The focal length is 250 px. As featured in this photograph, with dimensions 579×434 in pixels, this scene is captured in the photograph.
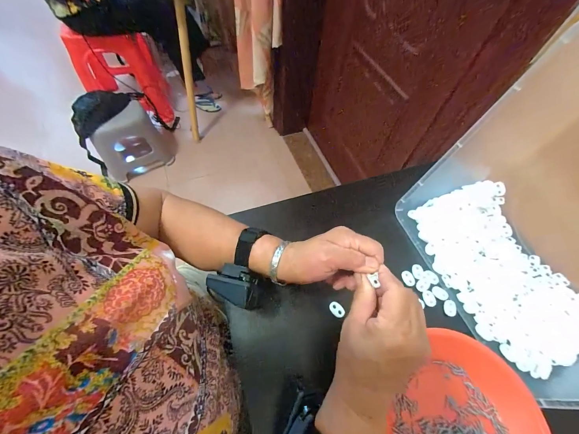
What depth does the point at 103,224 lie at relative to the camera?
24.5cm

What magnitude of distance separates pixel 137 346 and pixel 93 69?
1.496 meters

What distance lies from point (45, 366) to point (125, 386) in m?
0.053

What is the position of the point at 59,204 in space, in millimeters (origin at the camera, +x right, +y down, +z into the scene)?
(-192, -10, 213)

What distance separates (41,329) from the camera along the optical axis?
168 millimetres

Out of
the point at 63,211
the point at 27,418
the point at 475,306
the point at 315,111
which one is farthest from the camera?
the point at 315,111

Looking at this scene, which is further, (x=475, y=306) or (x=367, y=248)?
(x=475, y=306)

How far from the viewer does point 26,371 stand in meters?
0.151

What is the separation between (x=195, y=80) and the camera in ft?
5.458

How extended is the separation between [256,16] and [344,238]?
1.151 metres

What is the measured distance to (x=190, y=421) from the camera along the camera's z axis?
20.5 cm

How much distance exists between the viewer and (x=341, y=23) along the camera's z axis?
100.4 centimetres

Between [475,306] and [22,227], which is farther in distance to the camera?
[475,306]

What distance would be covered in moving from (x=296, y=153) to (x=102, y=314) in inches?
63.93

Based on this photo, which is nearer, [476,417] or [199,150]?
[476,417]

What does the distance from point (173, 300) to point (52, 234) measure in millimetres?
113

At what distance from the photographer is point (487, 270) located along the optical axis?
0.386 meters

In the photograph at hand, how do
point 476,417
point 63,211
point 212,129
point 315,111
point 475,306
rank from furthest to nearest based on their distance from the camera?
point 212,129 > point 315,111 > point 475,306 > point 476,417 > point 63,211

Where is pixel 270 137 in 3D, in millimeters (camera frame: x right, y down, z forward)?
(-126, -534, 1710)

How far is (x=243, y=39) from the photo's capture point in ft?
3.744

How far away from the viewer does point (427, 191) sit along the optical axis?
0.438 m

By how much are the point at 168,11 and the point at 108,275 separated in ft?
4.475

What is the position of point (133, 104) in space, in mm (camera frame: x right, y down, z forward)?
(-745, -540, 1215)
